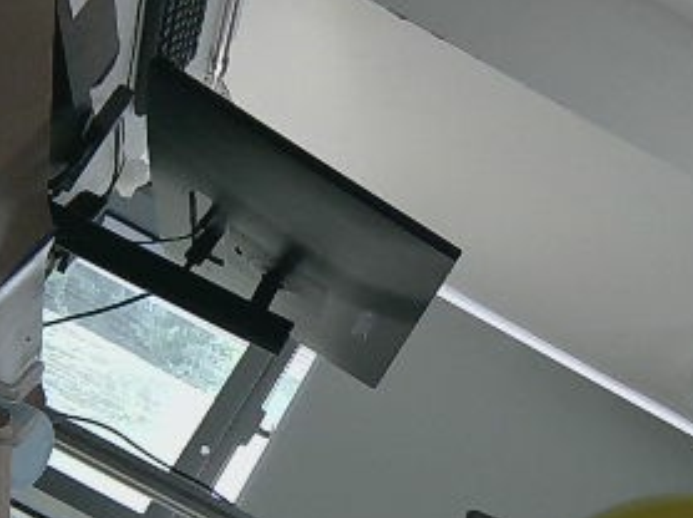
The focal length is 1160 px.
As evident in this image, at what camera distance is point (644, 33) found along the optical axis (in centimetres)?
248.1

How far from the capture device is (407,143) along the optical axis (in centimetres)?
263.0

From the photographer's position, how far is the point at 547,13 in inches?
96.56

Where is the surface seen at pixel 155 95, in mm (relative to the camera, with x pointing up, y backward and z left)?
(144, -1059, 169)

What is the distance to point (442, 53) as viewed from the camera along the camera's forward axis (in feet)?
7.853

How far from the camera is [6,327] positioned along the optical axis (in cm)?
111.9

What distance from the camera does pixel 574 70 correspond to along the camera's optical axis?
240.0 centimetres

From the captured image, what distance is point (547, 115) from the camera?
2387 millimetres

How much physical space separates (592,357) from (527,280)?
290 millimetres

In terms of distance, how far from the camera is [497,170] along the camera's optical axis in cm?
256.8

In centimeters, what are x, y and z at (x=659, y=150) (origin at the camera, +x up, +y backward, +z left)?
(22.0, -235.0, -63.5)

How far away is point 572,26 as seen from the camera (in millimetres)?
2451

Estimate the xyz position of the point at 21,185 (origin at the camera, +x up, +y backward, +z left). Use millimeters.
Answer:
(59, -977, 266)
